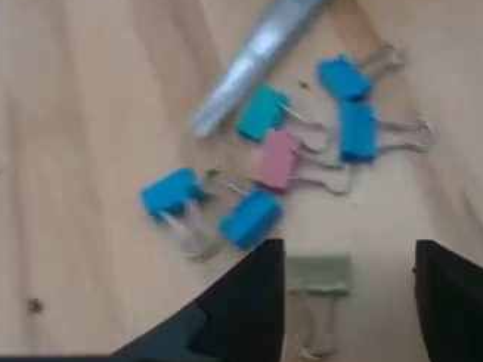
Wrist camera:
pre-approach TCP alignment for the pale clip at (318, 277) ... left by 0.6 cm; down by 0.9 cm
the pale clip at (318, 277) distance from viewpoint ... 11.9 cm
